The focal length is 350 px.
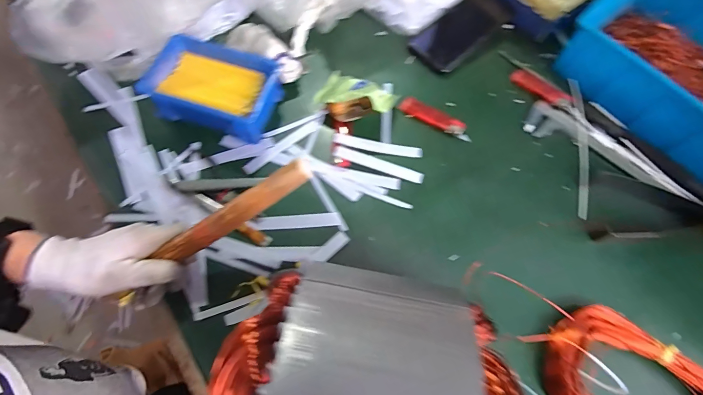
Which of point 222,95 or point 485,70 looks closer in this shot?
point 222,95

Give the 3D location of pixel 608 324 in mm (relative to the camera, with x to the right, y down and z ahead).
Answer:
(263, 130, 360)

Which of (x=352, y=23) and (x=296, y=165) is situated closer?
(x=296, y=165)

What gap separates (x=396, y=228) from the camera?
414 millimetres

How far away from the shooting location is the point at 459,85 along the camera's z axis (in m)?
0.506

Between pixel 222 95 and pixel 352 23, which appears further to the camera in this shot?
pixel 352 23

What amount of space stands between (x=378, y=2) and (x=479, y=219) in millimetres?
365

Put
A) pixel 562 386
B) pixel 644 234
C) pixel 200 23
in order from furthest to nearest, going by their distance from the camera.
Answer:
pixel 200 23 > pixel 644 234 > pixel 562 386

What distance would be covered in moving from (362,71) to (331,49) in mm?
63

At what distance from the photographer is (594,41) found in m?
0.456

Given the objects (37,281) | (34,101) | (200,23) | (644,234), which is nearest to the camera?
(37,281)

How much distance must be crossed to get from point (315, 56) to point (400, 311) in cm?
42.2

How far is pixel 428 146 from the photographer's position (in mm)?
461

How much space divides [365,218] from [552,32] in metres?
0.410

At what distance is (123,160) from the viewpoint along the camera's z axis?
16.86 inches

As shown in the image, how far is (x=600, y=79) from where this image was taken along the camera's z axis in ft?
1.563

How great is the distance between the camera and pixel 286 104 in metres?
0.479

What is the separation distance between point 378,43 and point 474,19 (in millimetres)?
150

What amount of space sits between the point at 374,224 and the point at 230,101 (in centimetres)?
23.1

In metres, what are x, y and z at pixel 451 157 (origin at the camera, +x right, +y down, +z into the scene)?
(0.129, -0.052, 0.457)

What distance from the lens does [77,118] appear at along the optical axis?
45.7 centimetres

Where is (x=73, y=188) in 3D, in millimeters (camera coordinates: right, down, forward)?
(-998, -32, 1267)

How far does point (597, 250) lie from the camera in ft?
1.370
